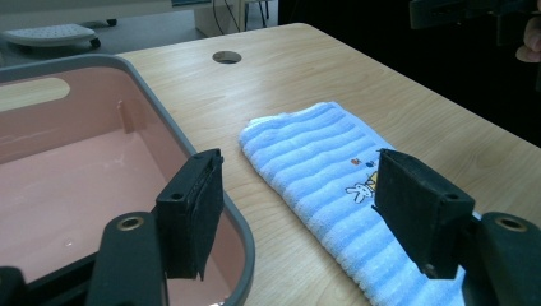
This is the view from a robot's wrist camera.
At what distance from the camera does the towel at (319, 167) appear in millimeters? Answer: 284 mm
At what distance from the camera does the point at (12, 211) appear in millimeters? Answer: 232 mm
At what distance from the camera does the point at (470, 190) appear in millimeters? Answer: 305 mm
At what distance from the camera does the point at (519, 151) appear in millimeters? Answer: 366 mm
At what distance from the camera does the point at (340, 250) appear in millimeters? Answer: 222 mm
